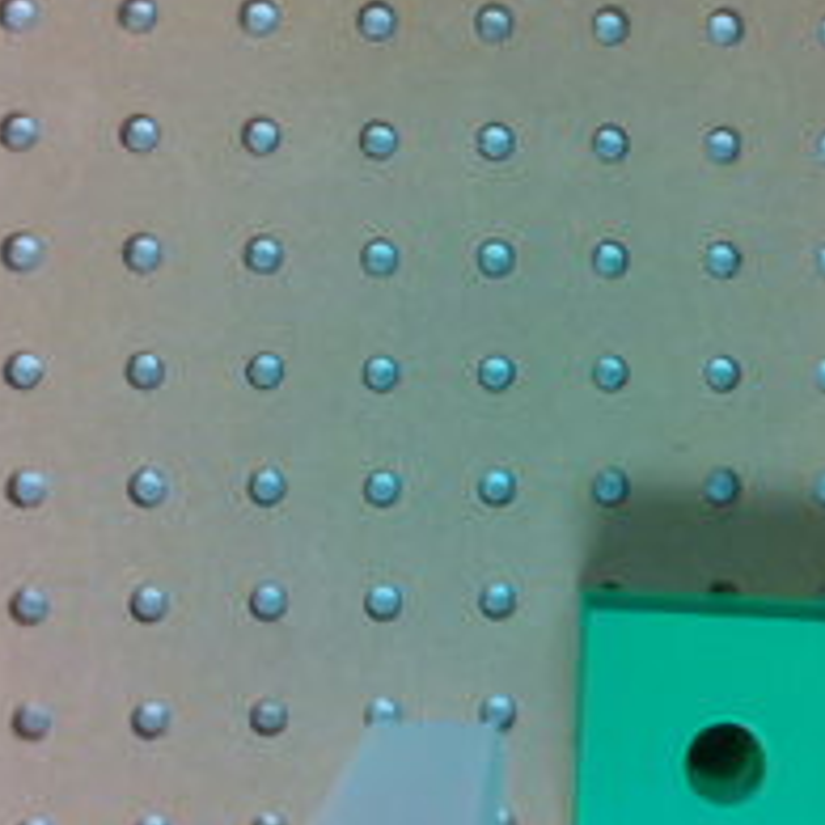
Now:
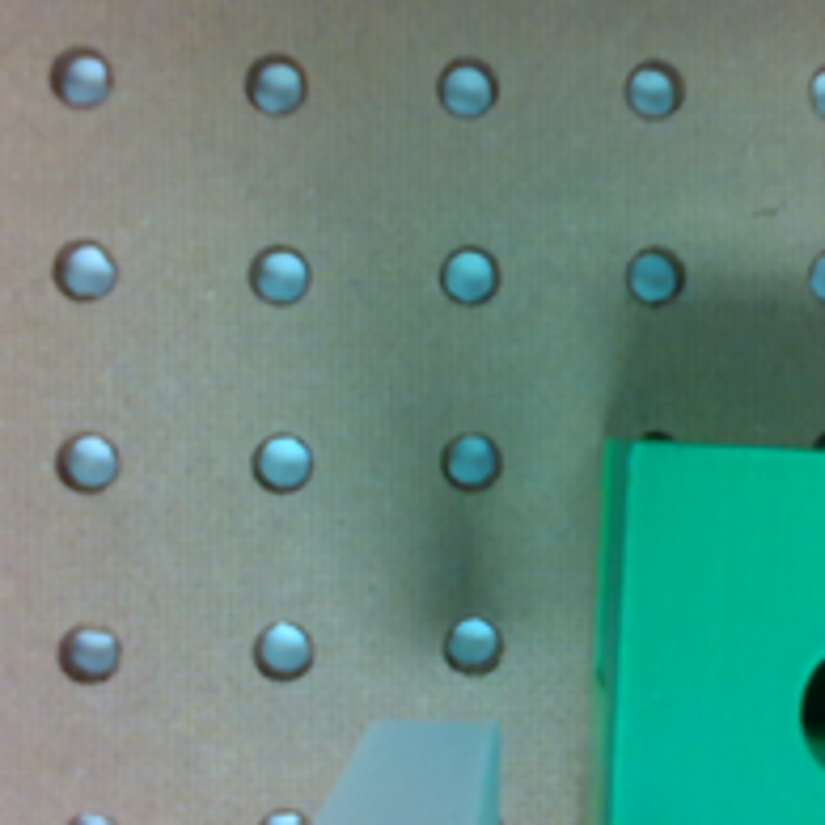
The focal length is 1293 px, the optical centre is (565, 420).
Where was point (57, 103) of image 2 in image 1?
[250, 387]
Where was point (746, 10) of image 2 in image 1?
[667, 325]
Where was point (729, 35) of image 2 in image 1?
[656, 340]
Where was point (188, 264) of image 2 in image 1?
[327, 482]
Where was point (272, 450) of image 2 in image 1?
[376, 592]
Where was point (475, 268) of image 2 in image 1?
[500, 480]
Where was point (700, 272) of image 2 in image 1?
[638, 484]
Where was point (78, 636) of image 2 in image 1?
[260, 707]
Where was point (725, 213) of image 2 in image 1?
[654, 448]
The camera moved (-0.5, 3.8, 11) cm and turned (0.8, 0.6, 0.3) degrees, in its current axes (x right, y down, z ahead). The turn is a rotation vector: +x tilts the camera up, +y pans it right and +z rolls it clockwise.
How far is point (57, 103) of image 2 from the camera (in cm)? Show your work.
In image 1: (250, 387)
Lens distortion: small
With the camera's turn undone = (250, 387) rotated by (-0.8, -0.6, -0.3) degrees = (236, 407)
Parallax in y = 407 - 103 = 304 px
Pixels from centre = 407 - 420 = -13 px
Depth = (focal length × move down - pixels from centre × move ahead) / parallax = (1293 × 3.8 - (-13) × 11) / 304 = (4913.4 - (-143)) / 304 = 5056.4 / 304 = 16.6 cm
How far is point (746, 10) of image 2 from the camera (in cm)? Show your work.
In image 1: (667, 325)
Lens distortion: small
With the camera's turn undone = (667, 325) rotated by (-0.8, -0.6, -0.3) degrees = (653, 343)
Parallax in y = 343 - 10 = 333 px
Pixels from centre = 343 - 420 = -77 px
Depth = (focal length × move down - pixels from centre × move ahead) / parallax = (1293 × 3.8 - (-77) × 11) / 333 = (4913.4 - (-847)) / 333 = 5760.4 / 333 = 17.3 cm
